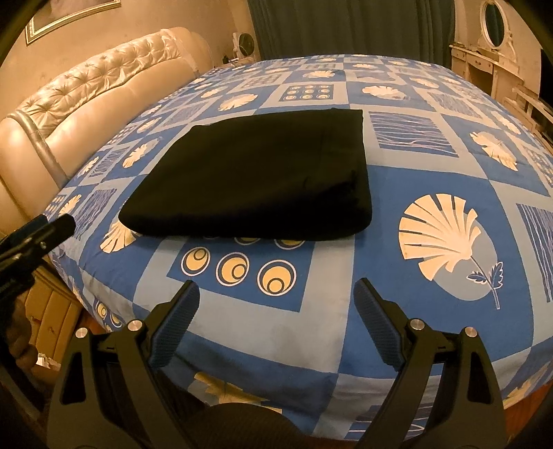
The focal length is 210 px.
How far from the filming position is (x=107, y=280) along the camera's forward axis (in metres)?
0.218

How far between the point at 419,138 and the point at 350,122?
0.168 meters

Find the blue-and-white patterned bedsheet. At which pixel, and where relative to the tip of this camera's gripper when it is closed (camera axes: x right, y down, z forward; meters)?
[431,180], offset (0.198, -0.092, 0.088)

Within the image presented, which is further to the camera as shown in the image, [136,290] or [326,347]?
[136,290]

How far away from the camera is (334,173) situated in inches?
6.91

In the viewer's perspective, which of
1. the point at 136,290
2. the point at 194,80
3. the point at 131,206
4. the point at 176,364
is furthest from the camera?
the point at 194,80

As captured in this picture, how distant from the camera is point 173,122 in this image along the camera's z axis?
60.8cm

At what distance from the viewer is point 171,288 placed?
192mm

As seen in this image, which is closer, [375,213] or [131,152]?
[375,213]

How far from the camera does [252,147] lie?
0.235 metres

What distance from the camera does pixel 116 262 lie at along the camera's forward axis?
0.761ft

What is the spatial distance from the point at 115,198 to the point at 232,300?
1.229ft

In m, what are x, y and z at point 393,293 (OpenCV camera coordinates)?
(0.096, 0.058, 0.150)

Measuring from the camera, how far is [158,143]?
19.72 inches

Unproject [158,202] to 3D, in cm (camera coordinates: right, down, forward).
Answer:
(-14.0, -2.5, 22.4)

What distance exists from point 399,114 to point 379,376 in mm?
445

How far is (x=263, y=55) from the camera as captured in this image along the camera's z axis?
2213 millimetres

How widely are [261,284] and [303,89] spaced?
0.567 metres
